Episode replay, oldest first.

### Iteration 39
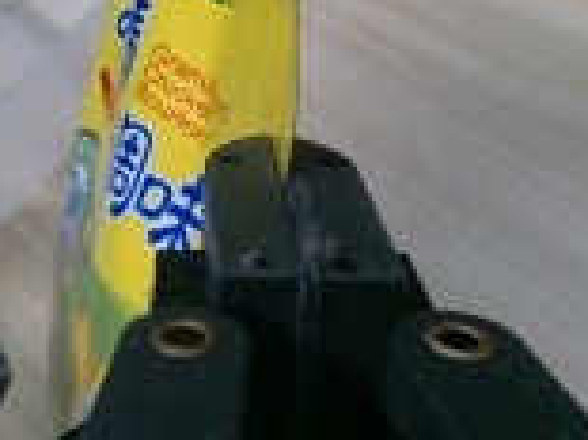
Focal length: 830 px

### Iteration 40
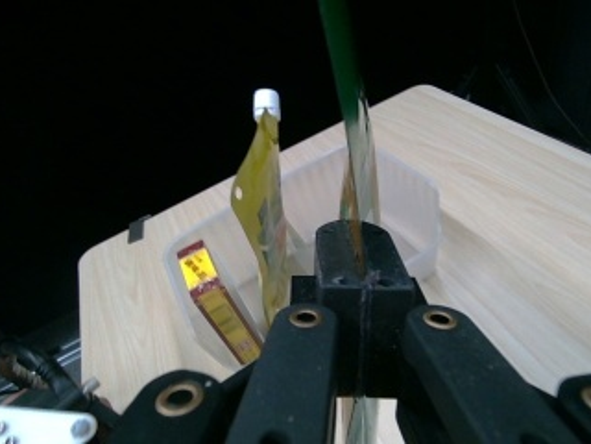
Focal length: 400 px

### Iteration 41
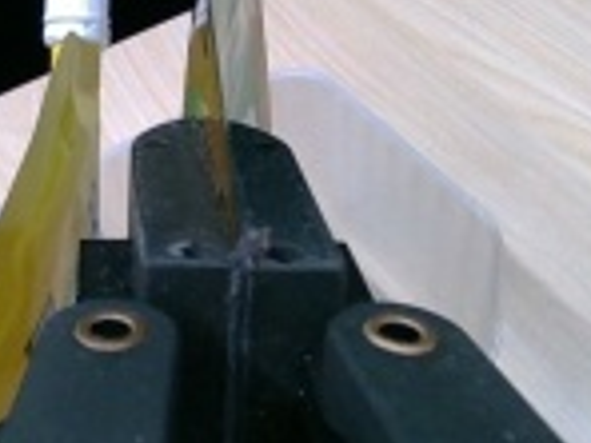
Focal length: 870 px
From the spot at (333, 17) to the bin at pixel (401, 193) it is 22.2 cm.
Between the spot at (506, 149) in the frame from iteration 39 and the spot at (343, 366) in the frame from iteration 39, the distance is 20.2 cm.
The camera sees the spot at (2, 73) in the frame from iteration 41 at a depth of 105.7 cm.
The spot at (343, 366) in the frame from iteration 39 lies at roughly 8.0 cm from the camera.
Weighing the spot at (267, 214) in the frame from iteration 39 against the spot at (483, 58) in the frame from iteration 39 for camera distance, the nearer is the spot at (267, 214) in the frame from iteration 39.
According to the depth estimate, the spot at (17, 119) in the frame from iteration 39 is 28.5 cm from the camera.
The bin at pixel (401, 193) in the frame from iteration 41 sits 36.2 cm from the camera.
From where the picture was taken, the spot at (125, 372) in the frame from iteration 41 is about 6.6 cm away.
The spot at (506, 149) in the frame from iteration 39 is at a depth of 26.9 cm.
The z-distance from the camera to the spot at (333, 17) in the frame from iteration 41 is 55.0 cm.
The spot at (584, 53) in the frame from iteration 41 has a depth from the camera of 50.3 cm.
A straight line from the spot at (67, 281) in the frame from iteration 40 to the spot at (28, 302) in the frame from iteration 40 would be 11.6 cm long.
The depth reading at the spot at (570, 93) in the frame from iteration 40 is 128.6 cm.
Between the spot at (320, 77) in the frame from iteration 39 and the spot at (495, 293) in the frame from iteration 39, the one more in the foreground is the spot at (495, 293) in the frame from iteration 39.
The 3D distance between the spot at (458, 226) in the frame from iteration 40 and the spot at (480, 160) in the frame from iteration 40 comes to 12.0 cm.
